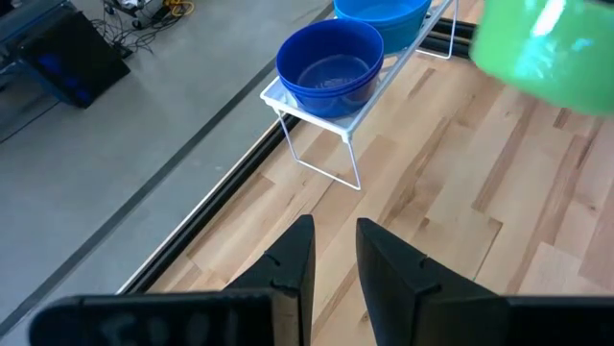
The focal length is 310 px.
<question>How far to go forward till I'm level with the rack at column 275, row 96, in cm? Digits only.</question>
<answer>31.0</answer>
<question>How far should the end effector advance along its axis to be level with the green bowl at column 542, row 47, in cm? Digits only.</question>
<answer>6.0</answer>
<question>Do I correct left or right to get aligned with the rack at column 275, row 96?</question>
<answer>left</answer>
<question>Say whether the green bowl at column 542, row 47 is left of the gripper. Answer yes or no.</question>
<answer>No</answer>
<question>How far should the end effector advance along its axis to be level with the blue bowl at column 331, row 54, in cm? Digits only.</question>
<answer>33.0</answer>
